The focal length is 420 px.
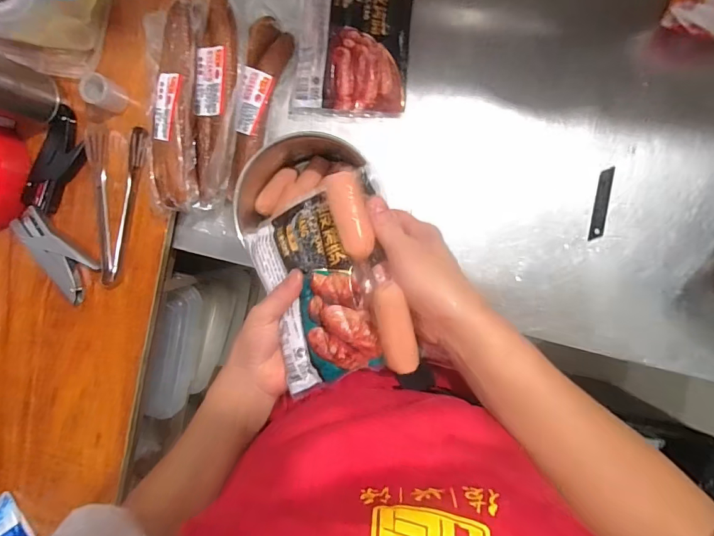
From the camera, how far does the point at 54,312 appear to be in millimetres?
588

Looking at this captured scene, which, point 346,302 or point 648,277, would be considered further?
point 648,277

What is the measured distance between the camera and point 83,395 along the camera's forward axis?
605mm

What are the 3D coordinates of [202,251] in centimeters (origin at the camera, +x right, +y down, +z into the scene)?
(-24.0, -2.7, 62.6)

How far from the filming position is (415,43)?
560 mm

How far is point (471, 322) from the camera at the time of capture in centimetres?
33.9

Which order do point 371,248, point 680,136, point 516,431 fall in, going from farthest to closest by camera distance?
point 680,136
point 371,248
point 516,431

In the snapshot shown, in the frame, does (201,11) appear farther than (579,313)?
No

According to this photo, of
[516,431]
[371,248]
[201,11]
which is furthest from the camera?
[201,11]

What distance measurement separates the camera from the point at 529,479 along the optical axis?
11.27 inches

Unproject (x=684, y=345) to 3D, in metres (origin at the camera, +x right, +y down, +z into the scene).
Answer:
(0.405, 0.096, 0.601)

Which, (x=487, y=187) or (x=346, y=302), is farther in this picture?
(x=487, y=187)

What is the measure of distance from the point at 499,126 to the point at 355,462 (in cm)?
47.0

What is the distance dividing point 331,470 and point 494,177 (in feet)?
1.46

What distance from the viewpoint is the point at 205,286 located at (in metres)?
0.90

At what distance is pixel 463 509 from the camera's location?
0.793 feet

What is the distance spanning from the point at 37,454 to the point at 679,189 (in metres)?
0.97

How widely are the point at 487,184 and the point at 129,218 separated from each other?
0.50 m

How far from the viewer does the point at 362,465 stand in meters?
0.28

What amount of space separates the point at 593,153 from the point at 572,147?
2.6cm

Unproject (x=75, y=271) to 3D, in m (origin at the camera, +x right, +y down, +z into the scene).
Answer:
(-0.418, 0.004, 0.578)

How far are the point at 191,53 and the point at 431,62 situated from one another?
1.018 ft

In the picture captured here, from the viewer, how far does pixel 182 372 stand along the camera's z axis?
82.8 cm
